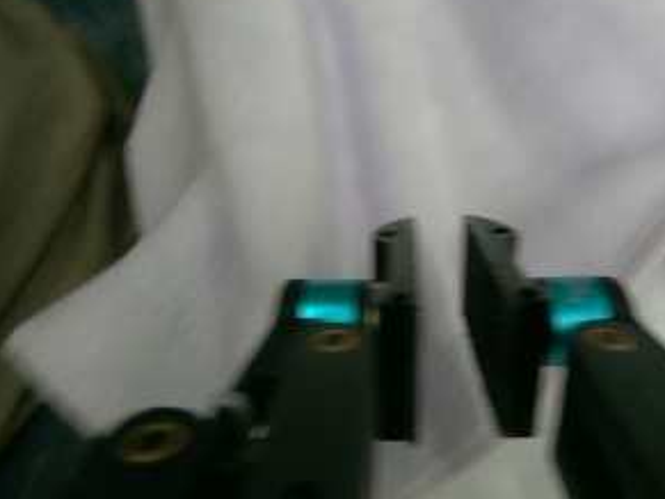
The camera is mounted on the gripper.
**Question:** what depth is the spot at (284,163) at
(Unit: cm)
**Answer:** approximately 15.0 cm

**Question:** Depth check: is the spot at (593,62) in front of the spot at (76,250) from the camera's point of view?
**Answer:** yes

**Question:** the spot at (19,273) further than 50 cm from cam
**Answer:** no

**Question:** At what distance from the camera does the spot at (69,154) appear in cm?
**Answer:** approximately 24.7 cm

**Question:** Depth reading at the spot at (478,42) in cm?
**Answer:** approximately 17.1 cm

**Question:** Tell me the distance between the spot at (284,163) and the spot at (593,62). (Unit: cm)
**Answer:** approximately 11.7 cm

**Question:** Please tell me the depth of the spot at (636,394) as seen from the camera. (Unit: cm)
**Answer:** approximately 5.6 cm

**Question:** Not the pixel distance, the real one: how far is the spot at (478,42) from the spot at (19,273) in cm?
**Answer:** approximately 20.9 cm

